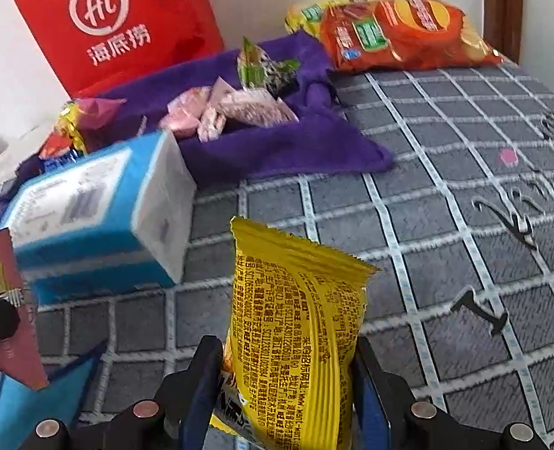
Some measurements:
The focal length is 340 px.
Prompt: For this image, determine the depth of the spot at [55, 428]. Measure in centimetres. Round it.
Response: 6

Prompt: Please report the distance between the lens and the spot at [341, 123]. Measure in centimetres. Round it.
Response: 21

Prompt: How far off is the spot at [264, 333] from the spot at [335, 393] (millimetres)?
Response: 25

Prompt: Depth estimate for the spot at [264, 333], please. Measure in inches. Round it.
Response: 3

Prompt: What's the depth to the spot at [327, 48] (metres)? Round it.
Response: 0.32

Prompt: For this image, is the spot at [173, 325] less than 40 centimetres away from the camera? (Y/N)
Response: Y

